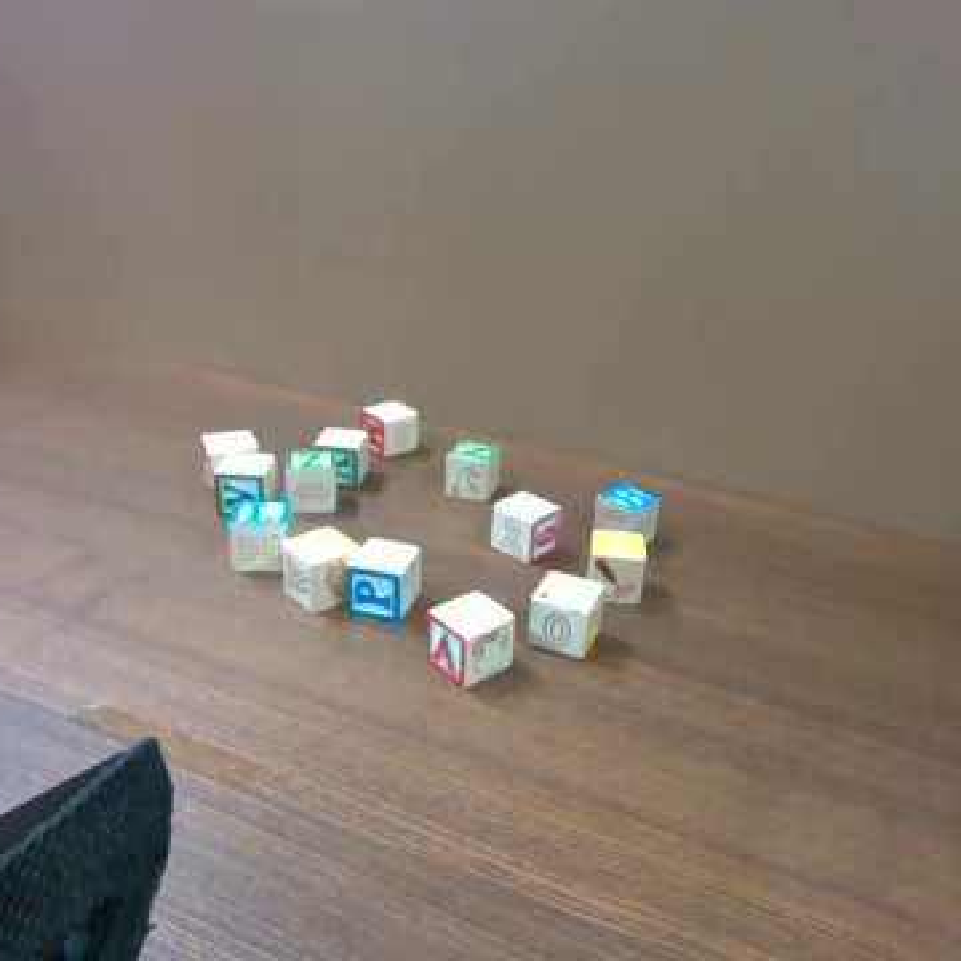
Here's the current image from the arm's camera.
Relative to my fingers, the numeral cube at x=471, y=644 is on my left.
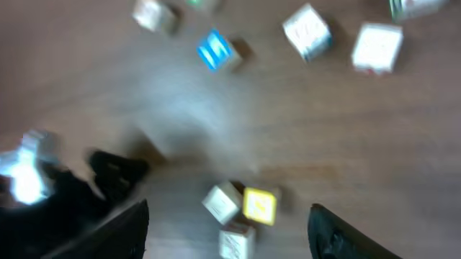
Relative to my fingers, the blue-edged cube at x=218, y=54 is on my left.
